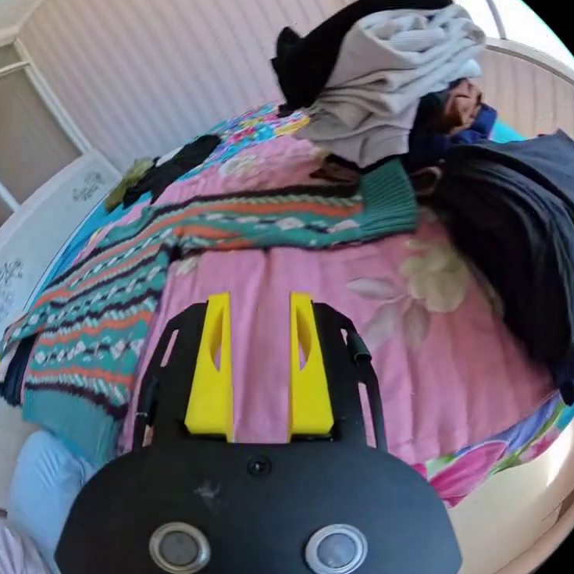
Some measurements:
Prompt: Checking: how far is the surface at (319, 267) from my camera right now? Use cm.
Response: 30.6 centimeters

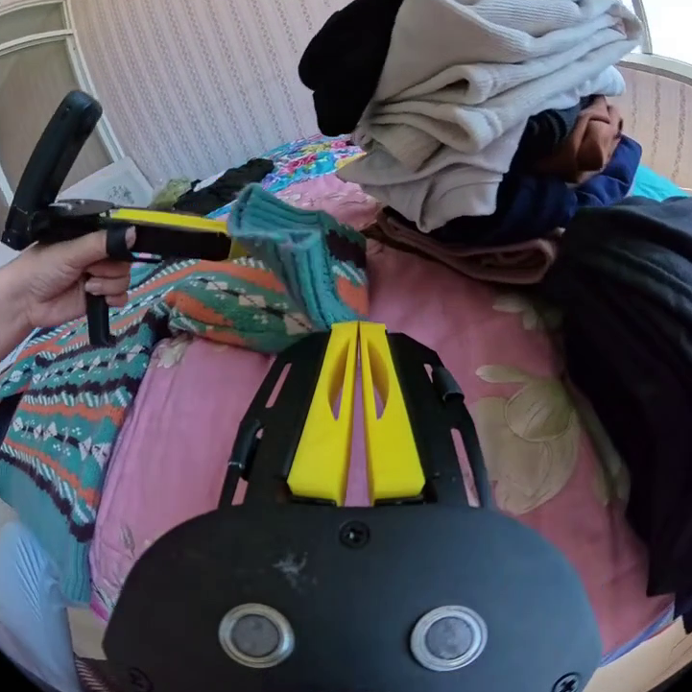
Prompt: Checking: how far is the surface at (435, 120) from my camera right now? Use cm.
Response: 14.5 centimeters

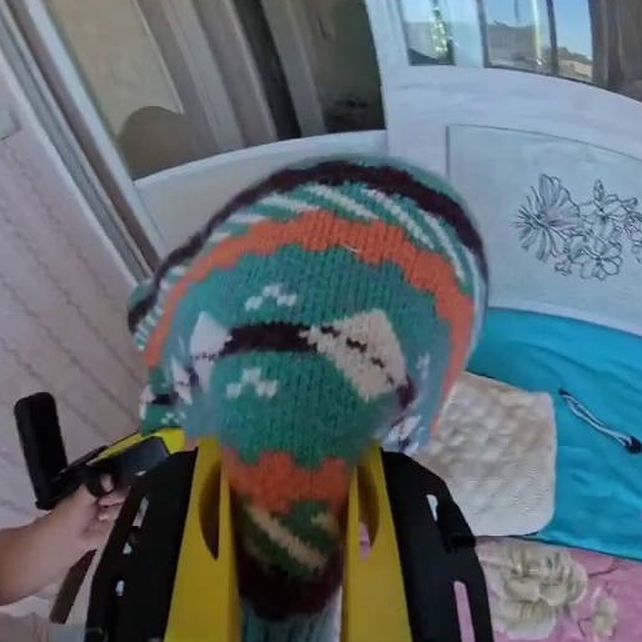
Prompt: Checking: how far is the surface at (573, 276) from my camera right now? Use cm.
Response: 69.0 centimeters

